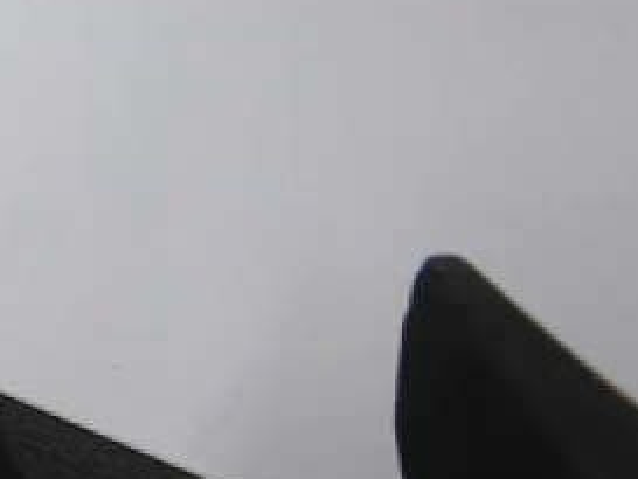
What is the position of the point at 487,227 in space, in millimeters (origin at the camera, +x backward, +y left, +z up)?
(-315, -44, 4)

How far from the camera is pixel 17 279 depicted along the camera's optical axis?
0.296m

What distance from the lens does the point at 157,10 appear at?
30.9cm

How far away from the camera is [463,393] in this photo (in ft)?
0.346

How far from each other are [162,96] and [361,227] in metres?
0.064

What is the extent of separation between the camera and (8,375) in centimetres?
29.3

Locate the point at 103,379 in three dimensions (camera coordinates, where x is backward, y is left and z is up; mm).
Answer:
(-296, 55, -36)

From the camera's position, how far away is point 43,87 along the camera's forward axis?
0.992ft

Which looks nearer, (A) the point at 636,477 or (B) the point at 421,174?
(A) the point at 636,477

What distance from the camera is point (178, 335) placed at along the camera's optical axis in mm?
300

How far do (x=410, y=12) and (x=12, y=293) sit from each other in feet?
0.435

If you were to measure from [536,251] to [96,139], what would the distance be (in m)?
0.120

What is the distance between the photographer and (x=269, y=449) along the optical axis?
11.83 inches

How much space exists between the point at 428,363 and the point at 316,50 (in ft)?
0.688

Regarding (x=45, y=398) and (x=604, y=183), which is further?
(x=604, y=183)

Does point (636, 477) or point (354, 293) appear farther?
point (354, 293)

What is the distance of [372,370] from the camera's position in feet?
1.004

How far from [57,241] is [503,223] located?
0.119 m

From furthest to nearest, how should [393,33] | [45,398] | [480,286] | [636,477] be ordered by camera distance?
[393,33]
[45,398]
[480,286]
[636,477]

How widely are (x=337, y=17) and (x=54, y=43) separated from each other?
0.079 meters

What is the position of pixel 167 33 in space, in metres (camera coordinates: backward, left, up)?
(-0.309, 0.041, 0.056)

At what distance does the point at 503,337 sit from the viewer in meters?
0.105

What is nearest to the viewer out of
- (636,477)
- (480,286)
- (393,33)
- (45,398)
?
(636,477)
